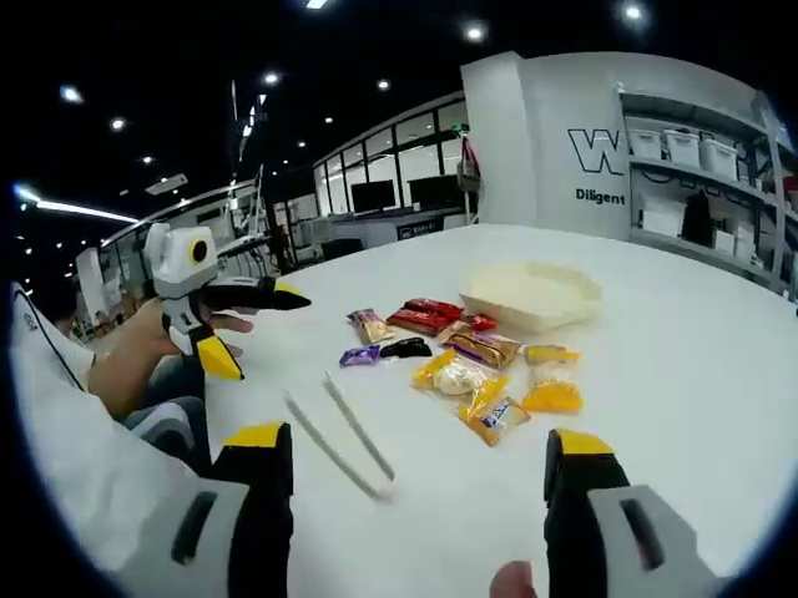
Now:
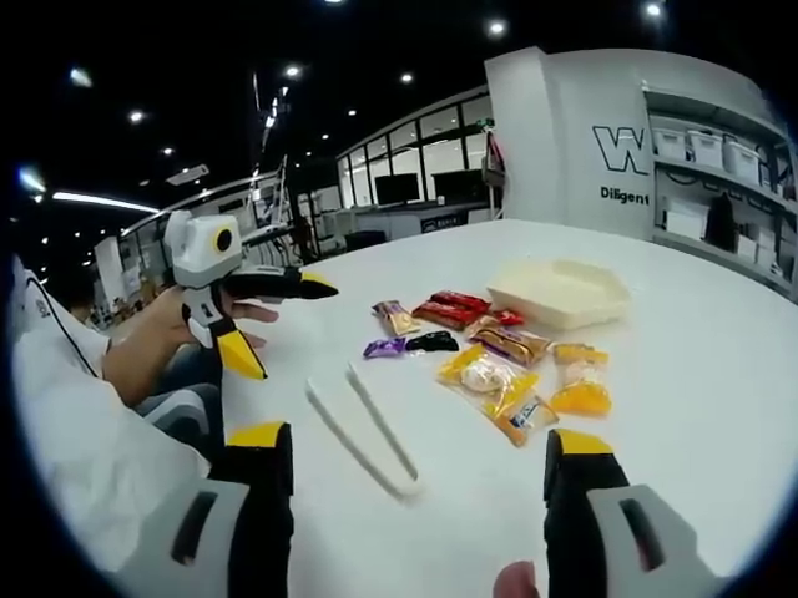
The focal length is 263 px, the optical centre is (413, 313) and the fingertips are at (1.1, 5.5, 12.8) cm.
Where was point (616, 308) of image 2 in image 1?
[588, 308]
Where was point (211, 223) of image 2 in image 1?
[188, 235]
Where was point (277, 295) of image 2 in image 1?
[252, 306]
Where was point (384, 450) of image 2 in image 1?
[362, 453]
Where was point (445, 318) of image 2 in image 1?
[419, 324]
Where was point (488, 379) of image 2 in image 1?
[459, 382]
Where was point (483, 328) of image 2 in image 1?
[455, 333]
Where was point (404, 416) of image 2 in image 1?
[380, 421]
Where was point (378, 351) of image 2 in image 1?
[353, 359]
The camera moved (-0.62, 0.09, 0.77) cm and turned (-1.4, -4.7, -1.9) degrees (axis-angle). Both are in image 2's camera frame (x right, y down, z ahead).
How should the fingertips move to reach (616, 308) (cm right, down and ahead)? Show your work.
In image 1: (588, 308)
Lens distortion: too large to triangulate
Estimated depth ≈ 23.9 cm
Right of the camera ≈ 23.6 cm
Down from the camera ≈ -0.5 cm
Offset = (right, down, depth) − fingertips = (23.6, -0.5, 23.9) − (1.1, 5.5, 12.8) = (22.5, -6.0, 11.1) cm
Would closing now pinch that exact spot? no
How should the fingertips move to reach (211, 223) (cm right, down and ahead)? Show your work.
In image 1: (188, 235)
Lens distortion: too large to triangulate
Estimated depth ≈ 18.5 cm
Right of the camera ≈ -19.3 cm
Down from the camera ≈ -8.6 cm
Offset = (right, down, depth) − fingertips = (-19.3, -8.6, 18.5) − (1.1, 5.5, 12.8) = (-20.4, -14.1, 5.7) cm
Would closing now pinch that exact spot? no
